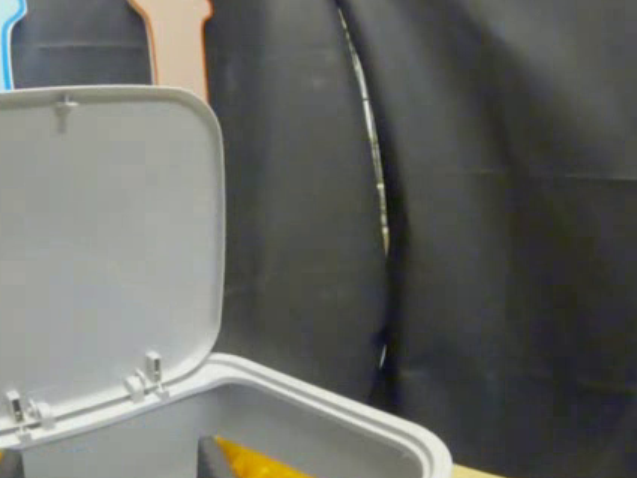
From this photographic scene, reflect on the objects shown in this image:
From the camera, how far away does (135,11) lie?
0.527m

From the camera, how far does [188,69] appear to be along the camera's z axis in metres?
0.594

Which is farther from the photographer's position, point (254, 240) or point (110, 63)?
point (254, 240)

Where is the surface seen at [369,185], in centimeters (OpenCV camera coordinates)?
(8.4, -9.3, 75.4)

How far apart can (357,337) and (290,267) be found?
206 mm

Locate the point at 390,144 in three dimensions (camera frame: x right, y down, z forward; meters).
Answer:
(0.122, -0.162, 0.745)

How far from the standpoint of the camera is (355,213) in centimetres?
75.4

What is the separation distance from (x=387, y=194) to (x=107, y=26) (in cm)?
49.3

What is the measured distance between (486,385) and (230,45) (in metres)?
0.697

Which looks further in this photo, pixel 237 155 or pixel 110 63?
pixel 237 155

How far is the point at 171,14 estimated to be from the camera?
22.53 inches

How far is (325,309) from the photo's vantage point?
2.433 ft

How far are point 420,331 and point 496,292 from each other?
0.144 metres

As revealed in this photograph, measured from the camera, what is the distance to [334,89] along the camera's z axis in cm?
72.2

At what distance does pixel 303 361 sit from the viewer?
0.724 meters

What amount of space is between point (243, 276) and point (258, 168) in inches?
6.91

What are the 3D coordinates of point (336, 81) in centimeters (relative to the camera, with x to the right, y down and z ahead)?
(4.5, -27.1, 72.3)

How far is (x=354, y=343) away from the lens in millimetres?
794

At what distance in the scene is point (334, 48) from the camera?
724mm

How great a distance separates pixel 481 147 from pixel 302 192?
11.48 inches
